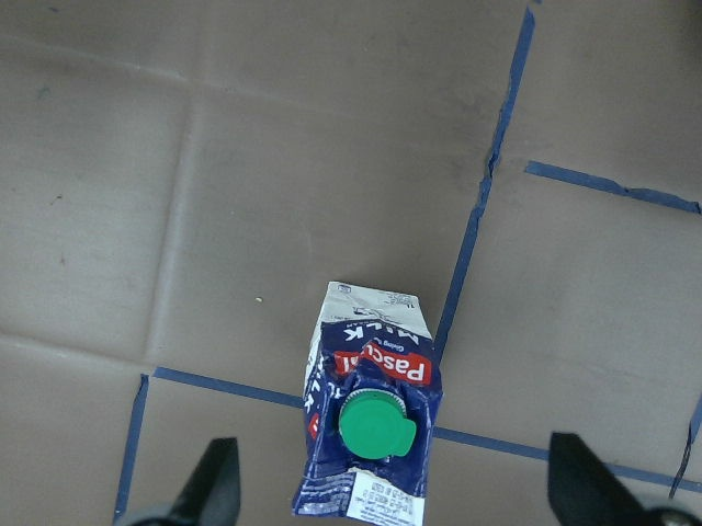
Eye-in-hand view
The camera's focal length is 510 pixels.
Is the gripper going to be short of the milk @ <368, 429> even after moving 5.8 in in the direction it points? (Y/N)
N
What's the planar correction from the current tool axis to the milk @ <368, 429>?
0.2 in left, then 1.1 in down
